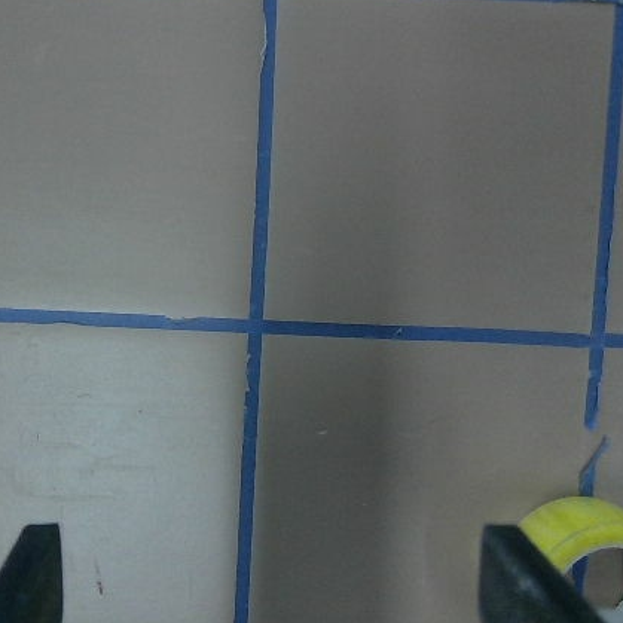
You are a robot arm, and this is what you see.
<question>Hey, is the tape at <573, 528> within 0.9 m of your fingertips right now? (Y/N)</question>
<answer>Y</answer>
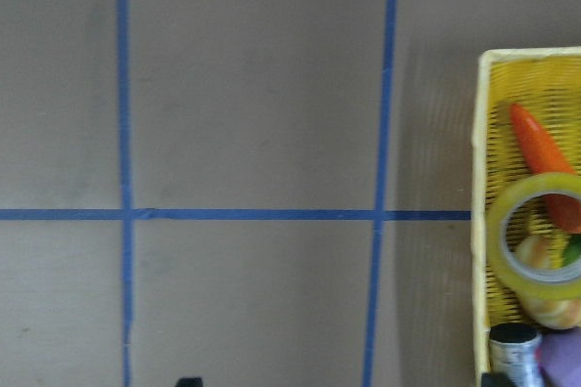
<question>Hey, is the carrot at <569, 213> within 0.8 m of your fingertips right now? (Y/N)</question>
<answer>Y</answer>
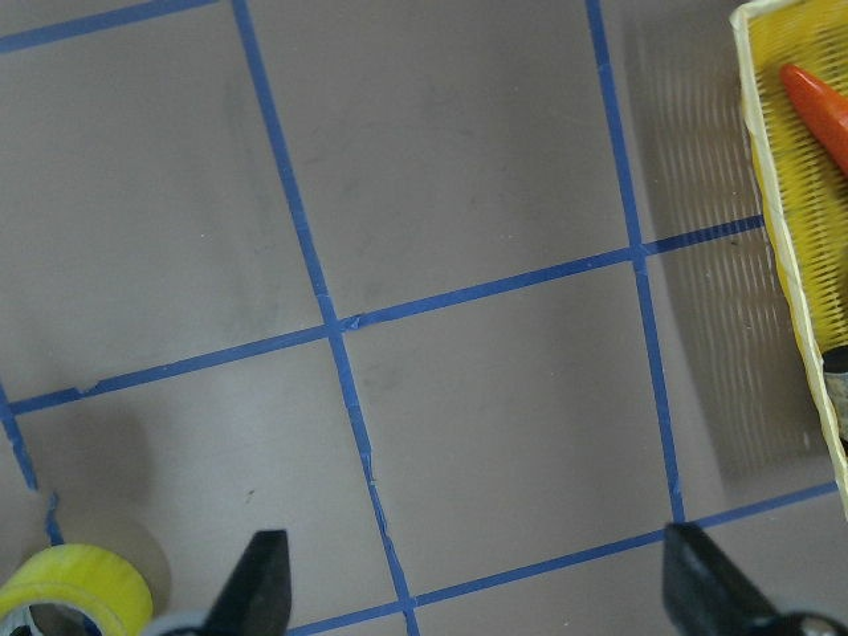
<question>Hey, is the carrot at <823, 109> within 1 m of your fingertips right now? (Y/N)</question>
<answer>Y</answer>
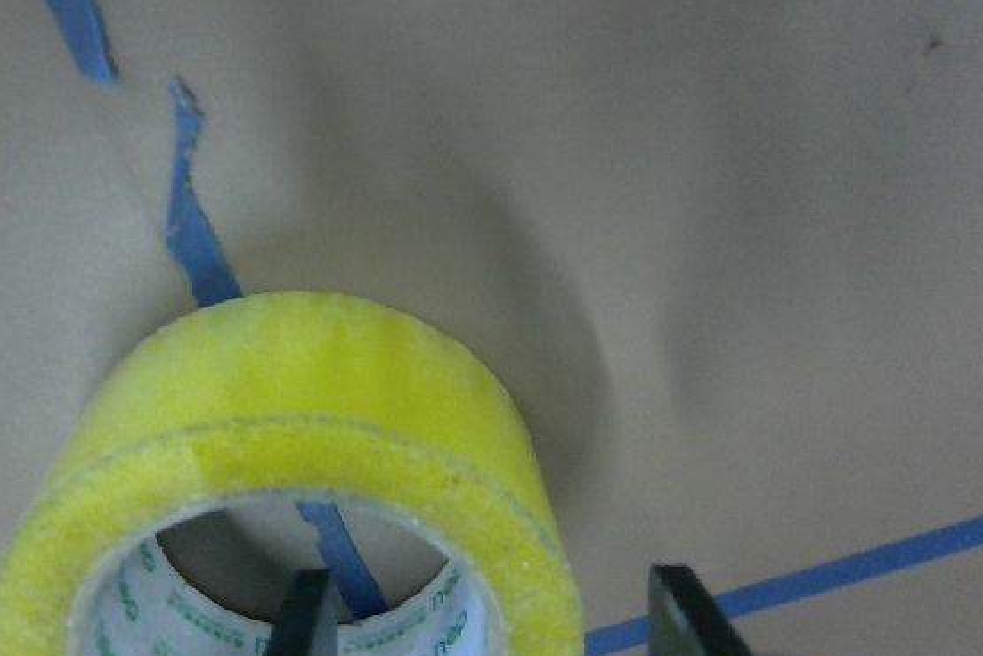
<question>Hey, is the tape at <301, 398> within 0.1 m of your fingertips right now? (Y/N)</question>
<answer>Y</answer>
